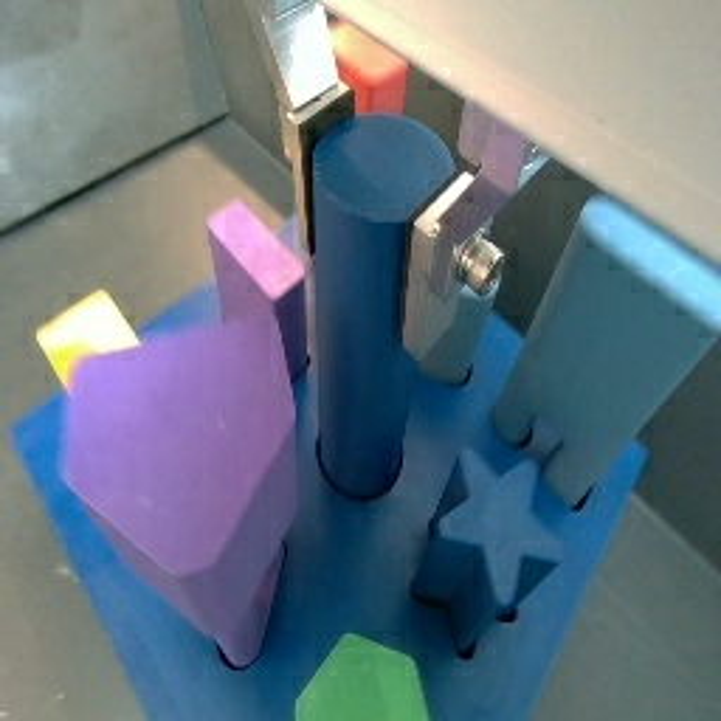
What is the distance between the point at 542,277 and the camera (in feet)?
0.913

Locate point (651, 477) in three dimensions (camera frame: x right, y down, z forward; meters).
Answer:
(0.182, 0.053, 0.265)

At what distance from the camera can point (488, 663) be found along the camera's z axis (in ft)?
0.586

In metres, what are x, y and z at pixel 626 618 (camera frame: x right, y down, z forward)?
(0.151, 0.107, 0.240)

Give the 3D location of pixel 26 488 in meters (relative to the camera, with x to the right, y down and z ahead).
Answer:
(-0.184, 0.054, 0.246)

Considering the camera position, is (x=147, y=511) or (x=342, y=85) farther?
(x=342, y=85)

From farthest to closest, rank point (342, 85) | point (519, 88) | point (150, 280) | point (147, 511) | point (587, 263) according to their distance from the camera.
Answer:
point (150, 280) → point (587, 263) → point (342, 85) → point (147, 511) → point (519, 88)

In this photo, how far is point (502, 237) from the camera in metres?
0.290

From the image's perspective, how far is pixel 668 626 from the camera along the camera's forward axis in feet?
0.786

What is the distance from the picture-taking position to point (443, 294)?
4.66 inches

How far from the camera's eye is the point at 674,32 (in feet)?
0.181

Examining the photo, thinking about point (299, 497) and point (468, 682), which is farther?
point (299, 497)

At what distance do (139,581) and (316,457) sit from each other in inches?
3.36

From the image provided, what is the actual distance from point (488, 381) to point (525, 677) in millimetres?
110

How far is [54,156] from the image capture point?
0.348 meters

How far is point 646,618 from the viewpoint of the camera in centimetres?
24.1

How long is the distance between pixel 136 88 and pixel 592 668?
0.460m

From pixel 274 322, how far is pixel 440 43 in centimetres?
6.6

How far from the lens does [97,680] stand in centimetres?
20.7

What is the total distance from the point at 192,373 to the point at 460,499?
105 millimetres

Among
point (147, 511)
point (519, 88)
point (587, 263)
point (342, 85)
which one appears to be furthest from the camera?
point (587, 263)

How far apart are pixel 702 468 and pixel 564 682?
12.1cm

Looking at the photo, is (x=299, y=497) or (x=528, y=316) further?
(x=528, y=316)
